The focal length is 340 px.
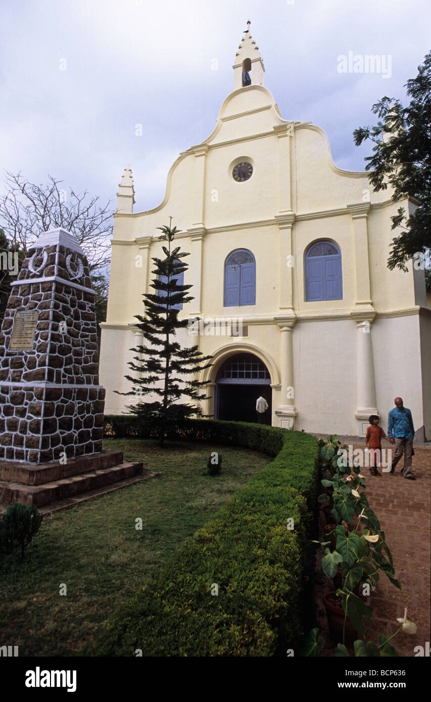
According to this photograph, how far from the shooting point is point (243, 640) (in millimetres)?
1354

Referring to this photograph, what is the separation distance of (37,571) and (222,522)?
1752 millimetres

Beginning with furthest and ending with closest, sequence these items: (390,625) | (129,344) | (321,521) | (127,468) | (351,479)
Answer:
(129,344), (127,468), (321,521), (351,479), (390,625)

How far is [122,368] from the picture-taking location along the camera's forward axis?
14.2 m

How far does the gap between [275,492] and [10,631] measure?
7.34ft

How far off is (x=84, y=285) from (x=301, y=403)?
7972 millimetres

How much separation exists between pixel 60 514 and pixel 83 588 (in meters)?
1.76

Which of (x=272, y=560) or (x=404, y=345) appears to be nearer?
(x=272, y=560)

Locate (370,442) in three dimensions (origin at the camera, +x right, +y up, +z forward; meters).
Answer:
(2.71, -1.60, 5.89)

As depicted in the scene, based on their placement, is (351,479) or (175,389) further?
(175,389)

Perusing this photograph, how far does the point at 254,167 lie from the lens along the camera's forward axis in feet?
43.5

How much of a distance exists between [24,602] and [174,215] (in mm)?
14502

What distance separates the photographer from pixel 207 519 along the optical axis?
4.14m

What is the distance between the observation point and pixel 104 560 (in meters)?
3.12

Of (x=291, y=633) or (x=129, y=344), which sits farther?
(x=129, y=344)

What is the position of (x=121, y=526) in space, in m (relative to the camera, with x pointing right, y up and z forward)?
(-1.10, -2.06, 3.94)

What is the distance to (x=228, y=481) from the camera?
598 centimetres

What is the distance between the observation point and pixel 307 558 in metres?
2.47

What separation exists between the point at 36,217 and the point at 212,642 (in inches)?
682

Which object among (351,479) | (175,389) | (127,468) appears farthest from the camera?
(175,389)

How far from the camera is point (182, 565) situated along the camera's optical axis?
202cm

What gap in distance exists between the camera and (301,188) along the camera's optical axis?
1241 cm

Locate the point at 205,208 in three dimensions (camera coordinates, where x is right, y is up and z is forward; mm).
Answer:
(-399, 5915, 13961)
